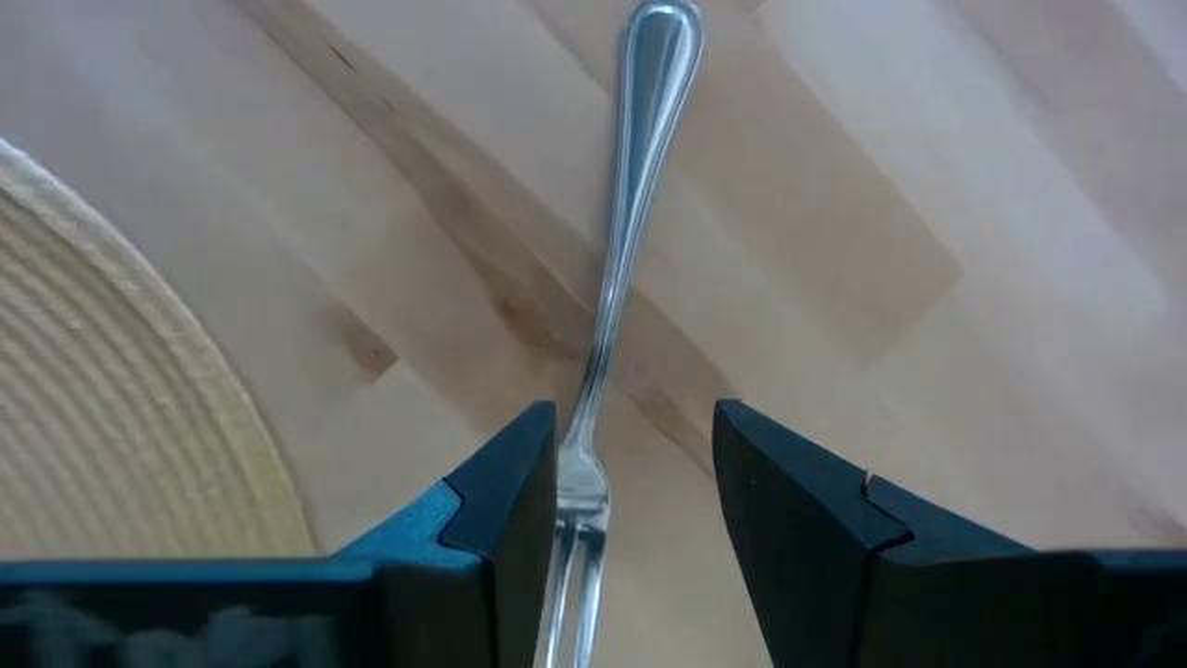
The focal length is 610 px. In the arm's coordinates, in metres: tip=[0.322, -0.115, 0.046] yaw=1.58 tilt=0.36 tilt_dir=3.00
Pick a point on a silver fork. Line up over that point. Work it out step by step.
Silver fork: at (603, 334)
Spot straight below the gripper: (619, 399)
Gap right in the picture ~ -0.005 m
Gap up in the picture ~ 0.017 m
Picture right, in the arm's axes = (cos(yaw), sin(yaw)) = (cos(1.58), sin(1.58)) = (-0.009, 1.000)
Picture up, in the arm's axes = (-sin(yaw), cos(yaw)) = (-1.000, -0.009)
Move = gap right * picture right + gap up * picture up = -0.005 * (-0.009, 1.000) + 0.017 * (-1.000, -0.009) = (-0.017, -0.005) m
Target = tip + move = (0.322, -0.115) + (-0.017, -0.005) = (0.305, -0.120) m
Length of the move = sqrt((-0.017)**2 + (-0.005)**2) = 0.018 m
Lined up before the move (within 0.02 m)? 0.018 < 0.02, so yes
